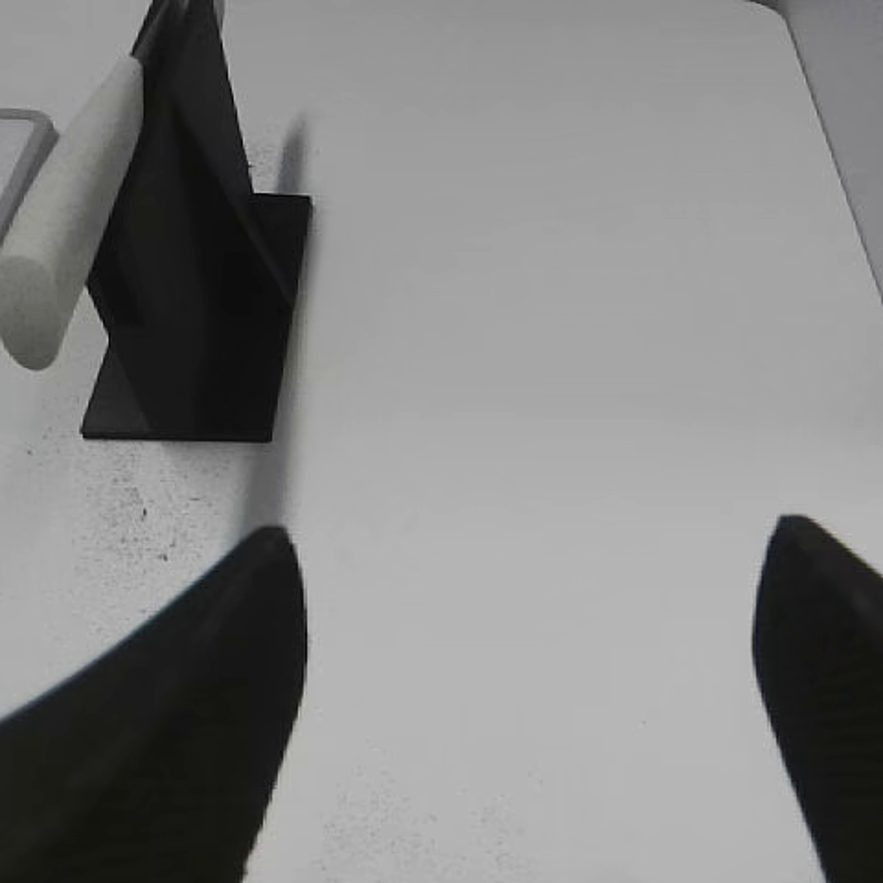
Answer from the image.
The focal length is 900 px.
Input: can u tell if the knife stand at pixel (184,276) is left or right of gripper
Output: left
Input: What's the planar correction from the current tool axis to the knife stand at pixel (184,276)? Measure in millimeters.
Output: 138 millimeters to the left; 31 millimeters down
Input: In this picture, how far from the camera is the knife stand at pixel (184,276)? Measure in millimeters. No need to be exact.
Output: approximately 367 millimeters
